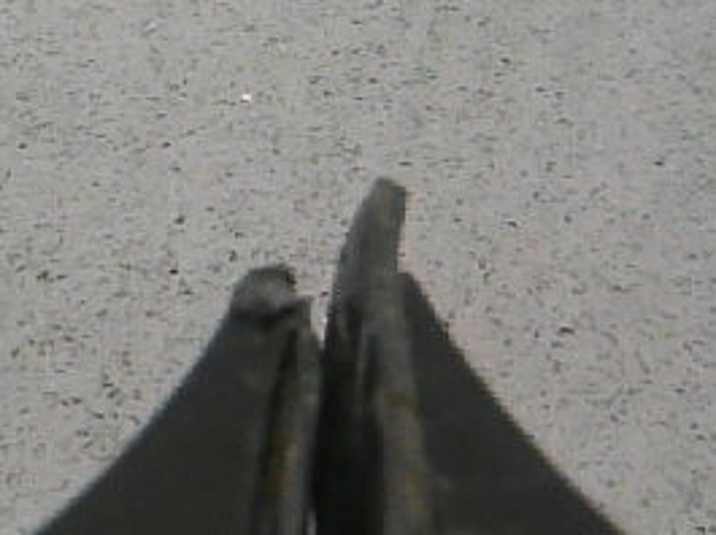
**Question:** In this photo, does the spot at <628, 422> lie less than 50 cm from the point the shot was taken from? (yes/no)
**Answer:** Yes.

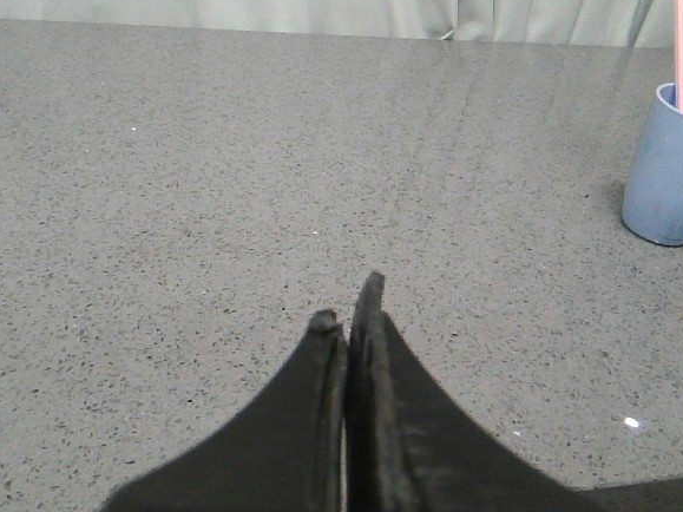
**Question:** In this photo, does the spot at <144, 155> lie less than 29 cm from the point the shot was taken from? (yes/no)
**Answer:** No.

